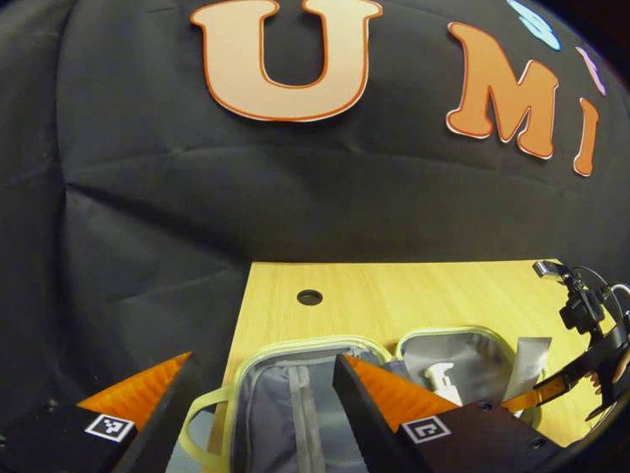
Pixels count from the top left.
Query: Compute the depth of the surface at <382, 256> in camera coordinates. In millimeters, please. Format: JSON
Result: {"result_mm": 701}
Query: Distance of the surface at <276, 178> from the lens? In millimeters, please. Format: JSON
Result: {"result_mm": 545}
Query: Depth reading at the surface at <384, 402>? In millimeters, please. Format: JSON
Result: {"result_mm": 93}
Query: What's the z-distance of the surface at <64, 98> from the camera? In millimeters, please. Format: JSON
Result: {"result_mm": 334}
